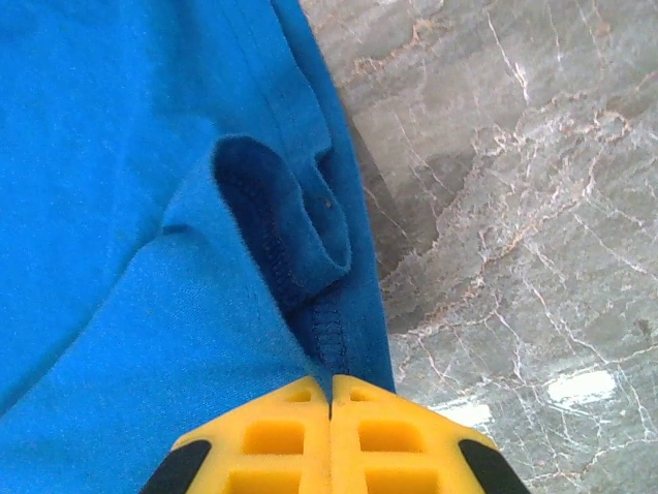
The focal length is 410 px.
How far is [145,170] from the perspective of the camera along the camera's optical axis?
0.550 feet

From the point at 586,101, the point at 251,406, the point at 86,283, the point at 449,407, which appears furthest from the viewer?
the point at 86,283

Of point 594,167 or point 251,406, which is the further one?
point 594,167

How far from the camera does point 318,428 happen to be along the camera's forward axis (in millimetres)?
68

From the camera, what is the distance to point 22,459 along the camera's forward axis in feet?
0.623

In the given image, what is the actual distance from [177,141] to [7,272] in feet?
0.380

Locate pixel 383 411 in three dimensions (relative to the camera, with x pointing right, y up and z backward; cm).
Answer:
(1.0, -3.0, -7.3)

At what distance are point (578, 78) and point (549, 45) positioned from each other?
1.4cm

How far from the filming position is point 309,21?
0.146 m

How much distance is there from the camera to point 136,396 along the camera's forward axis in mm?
171

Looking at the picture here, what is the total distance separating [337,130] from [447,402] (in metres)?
0.110

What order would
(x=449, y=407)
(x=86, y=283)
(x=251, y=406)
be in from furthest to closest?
(x=86, y=283), (x=449, y=407), (x=251, y=406)

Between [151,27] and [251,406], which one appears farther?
[151,27]

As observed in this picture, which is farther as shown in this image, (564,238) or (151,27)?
(151,27)

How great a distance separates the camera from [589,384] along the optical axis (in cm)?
13.8

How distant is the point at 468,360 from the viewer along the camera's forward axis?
14.8 centimetres

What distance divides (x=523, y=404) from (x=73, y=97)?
0.734 ft

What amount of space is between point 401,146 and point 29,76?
171 mm

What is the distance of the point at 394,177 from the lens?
0.480 ft

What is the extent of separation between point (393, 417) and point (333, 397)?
0.013 m

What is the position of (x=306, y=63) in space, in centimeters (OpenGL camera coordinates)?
(-0.8, 6.7, -14.7)

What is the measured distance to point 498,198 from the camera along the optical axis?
0.451 feet

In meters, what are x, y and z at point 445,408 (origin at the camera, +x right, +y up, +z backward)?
(0.045, -0.062, -0.153)
